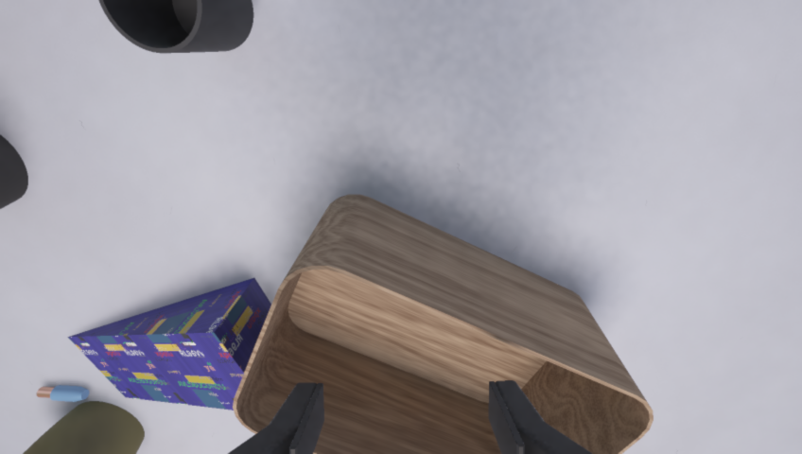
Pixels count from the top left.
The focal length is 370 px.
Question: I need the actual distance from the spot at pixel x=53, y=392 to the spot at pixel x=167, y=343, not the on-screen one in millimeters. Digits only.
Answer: 161

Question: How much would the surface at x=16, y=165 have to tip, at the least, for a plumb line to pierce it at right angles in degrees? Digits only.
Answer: 82

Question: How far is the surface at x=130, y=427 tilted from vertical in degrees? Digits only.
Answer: 9

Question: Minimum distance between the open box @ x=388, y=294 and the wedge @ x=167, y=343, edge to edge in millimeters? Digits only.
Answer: 6

